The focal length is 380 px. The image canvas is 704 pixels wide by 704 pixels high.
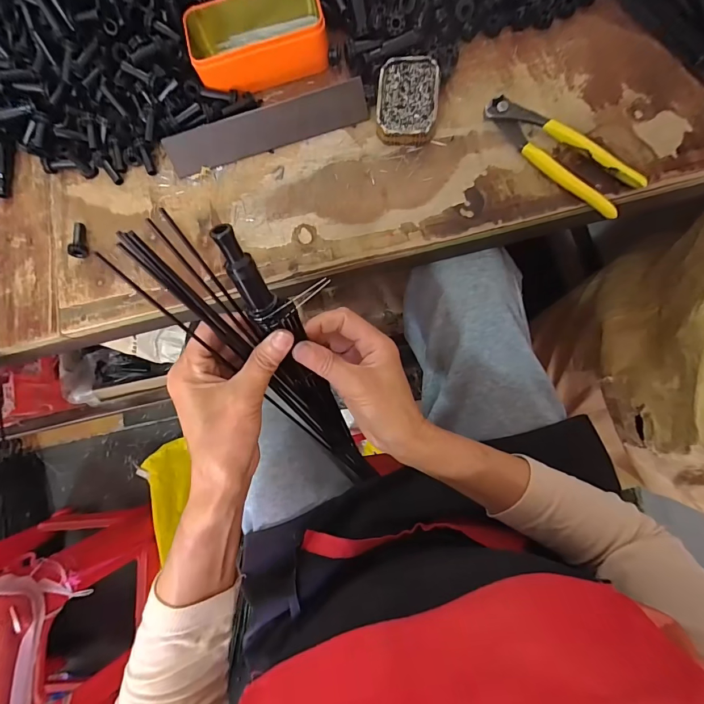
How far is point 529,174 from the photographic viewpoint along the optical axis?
0.371 meters

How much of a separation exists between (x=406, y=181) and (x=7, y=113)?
17.32 inches

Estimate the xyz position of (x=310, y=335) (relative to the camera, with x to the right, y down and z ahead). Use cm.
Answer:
(-3.3, -1.3, 29.9)

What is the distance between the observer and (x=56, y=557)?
744 millimetres

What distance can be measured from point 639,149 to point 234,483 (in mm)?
470

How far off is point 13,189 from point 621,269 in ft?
2.593

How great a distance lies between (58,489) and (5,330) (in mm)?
948

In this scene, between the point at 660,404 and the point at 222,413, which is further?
the point at 660,404

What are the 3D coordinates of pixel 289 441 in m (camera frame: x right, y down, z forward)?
(-0.071, 0.103, 0.432)

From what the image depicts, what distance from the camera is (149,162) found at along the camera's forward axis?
1.360ft

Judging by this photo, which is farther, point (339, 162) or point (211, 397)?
point (339, 162)

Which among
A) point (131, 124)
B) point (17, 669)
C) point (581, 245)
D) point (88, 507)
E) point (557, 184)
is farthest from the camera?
point (88, 507)

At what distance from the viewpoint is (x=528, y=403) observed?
416 millimetres

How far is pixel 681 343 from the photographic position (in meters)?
0.418

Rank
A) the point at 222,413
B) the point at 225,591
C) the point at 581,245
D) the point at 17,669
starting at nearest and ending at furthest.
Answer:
the point at 222,413 < the point at 225,591 < the point at 17,669 < the point at 581,245

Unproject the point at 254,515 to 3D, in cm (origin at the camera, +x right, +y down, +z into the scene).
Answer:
(-11.6, 19.4, 44.6)

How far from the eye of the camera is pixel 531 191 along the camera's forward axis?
0.369 meters

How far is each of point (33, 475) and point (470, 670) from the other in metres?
1.339

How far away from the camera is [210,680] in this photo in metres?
0.307

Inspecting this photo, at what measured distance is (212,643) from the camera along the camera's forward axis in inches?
11.80

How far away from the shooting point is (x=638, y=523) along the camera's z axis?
12.80 inches

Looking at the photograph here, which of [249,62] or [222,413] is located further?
[249,62]

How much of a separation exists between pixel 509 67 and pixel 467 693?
0.525 metres
